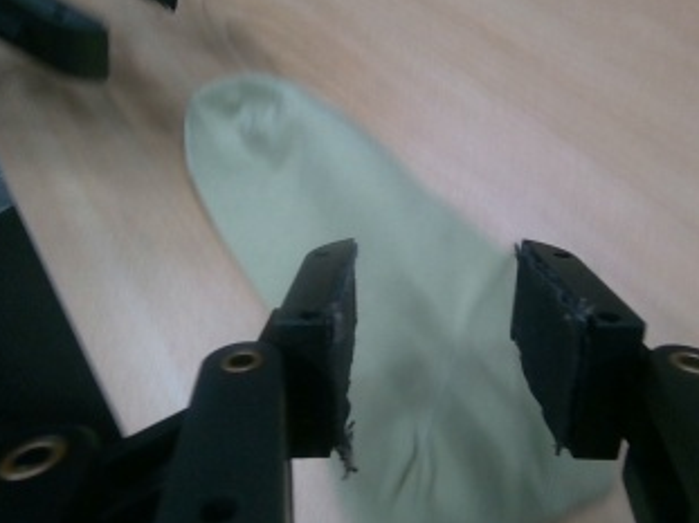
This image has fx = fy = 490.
* **the spot at pixel (643,19) to the spot at pixel (241,84) straight line (inches):** 6.9
* **depth of the spot at pixel (607,227) (inches):** 6.3
* **range to the spot at pixel (533,290) (inches):** 3.6
